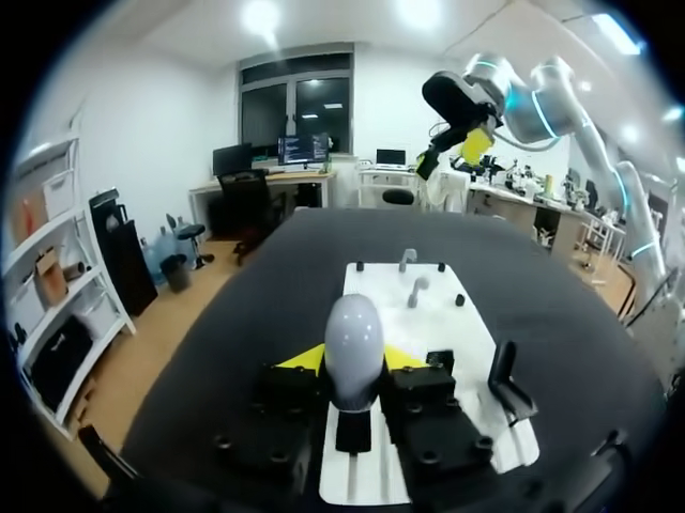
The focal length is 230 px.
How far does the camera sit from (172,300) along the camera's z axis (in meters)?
1.38

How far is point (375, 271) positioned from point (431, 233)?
0.23m

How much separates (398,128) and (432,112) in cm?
50.2

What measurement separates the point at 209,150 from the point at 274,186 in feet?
3.86

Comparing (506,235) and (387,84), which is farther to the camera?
(387,84)

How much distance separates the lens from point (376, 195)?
2.39 m

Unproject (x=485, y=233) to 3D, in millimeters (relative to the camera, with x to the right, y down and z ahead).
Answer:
(333, -70, 493)

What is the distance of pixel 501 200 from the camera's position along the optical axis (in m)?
1.24

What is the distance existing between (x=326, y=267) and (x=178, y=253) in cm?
213.3

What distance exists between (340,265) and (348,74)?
3.00 meters

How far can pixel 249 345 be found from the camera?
198 millimetres

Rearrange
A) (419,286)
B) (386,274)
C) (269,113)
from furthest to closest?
(269,113)
(386,274)
(419,286)

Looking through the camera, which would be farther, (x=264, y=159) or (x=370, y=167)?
(x=264, y=159)

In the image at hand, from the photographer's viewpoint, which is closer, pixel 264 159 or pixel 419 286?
pixel 419 286

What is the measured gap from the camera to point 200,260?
192.3 cm

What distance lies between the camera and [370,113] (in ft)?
7.53

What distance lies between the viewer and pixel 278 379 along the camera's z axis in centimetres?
7.1

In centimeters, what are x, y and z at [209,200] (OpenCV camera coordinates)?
(-184.7, -78.7, 240.4)

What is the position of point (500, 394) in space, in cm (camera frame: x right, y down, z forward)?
(11.2, 10.2, 12.1)

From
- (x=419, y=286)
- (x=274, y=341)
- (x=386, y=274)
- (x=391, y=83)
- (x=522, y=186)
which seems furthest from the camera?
(x=391, y=83)

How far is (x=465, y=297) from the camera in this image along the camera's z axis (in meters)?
0.24

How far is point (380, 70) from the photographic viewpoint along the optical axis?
78.76 inches

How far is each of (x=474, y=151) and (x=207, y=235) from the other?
9.960ft
